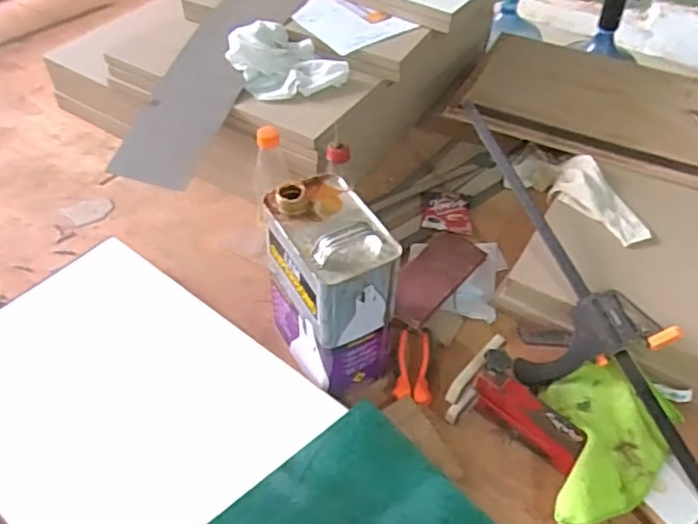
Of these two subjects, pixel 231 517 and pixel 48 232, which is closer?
pixel 231 517

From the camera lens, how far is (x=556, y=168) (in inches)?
42.79

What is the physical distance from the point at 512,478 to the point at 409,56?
67.5 centimetres

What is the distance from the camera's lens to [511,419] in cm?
76.6

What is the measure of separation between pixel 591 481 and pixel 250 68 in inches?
29.31

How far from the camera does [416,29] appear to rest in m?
1.048

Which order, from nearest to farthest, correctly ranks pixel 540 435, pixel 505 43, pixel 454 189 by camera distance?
pixel 540 435 → pixel 454 189 → pixel 505 43

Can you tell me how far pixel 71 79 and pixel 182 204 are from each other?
1.134ft

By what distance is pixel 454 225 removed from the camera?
1.032 m

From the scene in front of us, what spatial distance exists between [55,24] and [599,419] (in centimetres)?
139.9

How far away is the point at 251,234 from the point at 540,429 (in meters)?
0.526

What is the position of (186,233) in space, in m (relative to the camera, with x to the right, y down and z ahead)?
(-0.262, -0.045, 1.004)

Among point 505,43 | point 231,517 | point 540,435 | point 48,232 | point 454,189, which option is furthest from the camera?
point 505,43

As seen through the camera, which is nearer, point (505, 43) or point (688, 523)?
point (688, 523)

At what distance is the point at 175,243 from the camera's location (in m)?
0.992

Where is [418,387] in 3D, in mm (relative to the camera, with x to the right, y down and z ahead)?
(91, 165, 818)

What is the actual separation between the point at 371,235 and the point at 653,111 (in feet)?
2.419

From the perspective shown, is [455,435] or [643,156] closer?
[455,435]

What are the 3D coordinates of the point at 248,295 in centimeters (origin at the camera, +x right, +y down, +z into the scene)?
(-15.2, 5.1, 94.2)

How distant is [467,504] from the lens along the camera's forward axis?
0.686 meters

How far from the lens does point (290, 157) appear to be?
0.935m

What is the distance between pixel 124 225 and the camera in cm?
101.8

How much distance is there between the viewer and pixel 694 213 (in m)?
0.961
